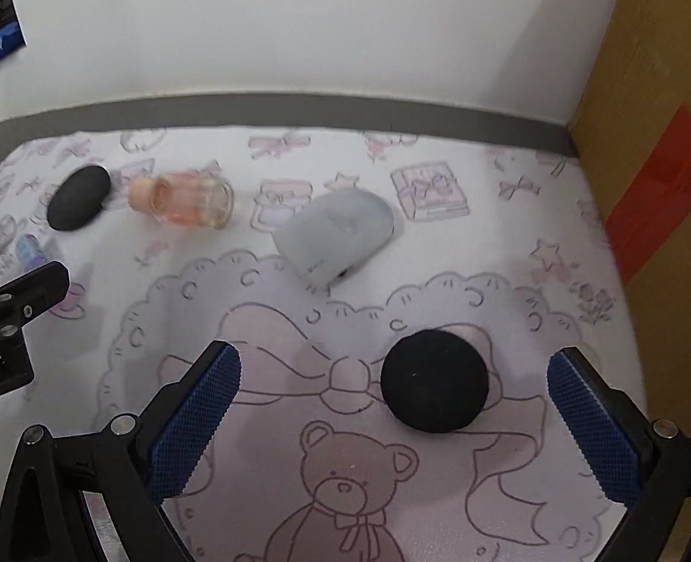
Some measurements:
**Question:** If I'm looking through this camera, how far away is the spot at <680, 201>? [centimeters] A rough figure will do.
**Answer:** 10 centimeters

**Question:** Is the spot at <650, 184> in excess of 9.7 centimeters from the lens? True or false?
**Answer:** true

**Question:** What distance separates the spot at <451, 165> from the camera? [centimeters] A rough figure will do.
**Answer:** 20 centimeters

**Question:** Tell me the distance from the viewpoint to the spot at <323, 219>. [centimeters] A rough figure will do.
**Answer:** 17 centimeters

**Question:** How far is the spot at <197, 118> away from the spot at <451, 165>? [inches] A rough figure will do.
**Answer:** 7 inches

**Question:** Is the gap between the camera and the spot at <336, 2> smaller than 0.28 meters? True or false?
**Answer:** true

